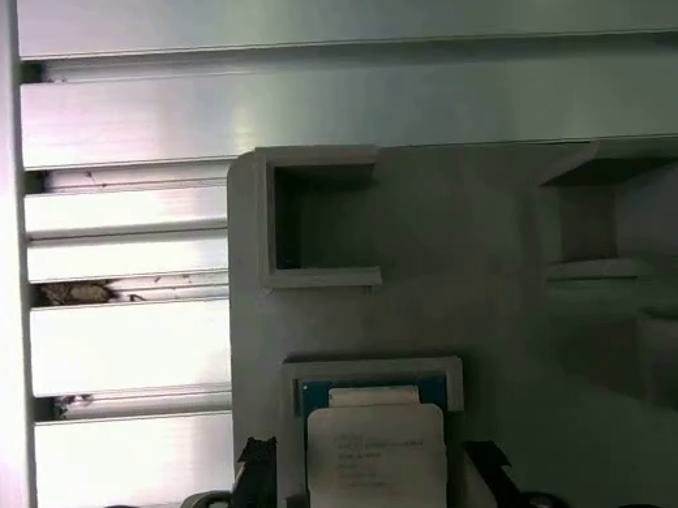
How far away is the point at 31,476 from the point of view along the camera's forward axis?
0.177 meters

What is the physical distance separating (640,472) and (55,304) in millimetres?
215

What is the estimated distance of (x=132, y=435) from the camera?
0.178 metres

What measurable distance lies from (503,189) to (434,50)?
58mm

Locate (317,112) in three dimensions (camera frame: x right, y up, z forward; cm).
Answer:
(-0.8, 5.1, 18.5)

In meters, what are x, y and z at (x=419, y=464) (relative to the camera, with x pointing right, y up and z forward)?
(0.025, -0.066, 0.160)

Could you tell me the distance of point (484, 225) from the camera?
17.9cm

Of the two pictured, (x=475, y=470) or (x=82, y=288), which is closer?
(x=475, y=470)

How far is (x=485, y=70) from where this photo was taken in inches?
7.40

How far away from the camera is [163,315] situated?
0.180m

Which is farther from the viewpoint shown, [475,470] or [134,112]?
[134,112]

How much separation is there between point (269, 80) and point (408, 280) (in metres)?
0.087

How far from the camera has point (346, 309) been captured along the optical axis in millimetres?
176

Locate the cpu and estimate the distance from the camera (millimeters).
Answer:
(376, 461), 160 millimeters

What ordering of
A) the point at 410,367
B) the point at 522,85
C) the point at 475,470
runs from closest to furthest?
the point at 475,470 < the point at 410,367 < the point at 522,85

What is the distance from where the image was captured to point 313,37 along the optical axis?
0.187m

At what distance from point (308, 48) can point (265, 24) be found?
18mm

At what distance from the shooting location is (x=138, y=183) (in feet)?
0.607
